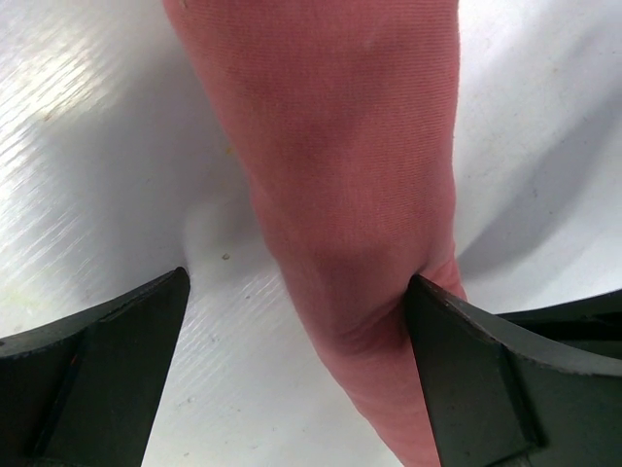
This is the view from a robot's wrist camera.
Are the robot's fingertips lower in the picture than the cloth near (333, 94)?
yes
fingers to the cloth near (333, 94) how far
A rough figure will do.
3 in
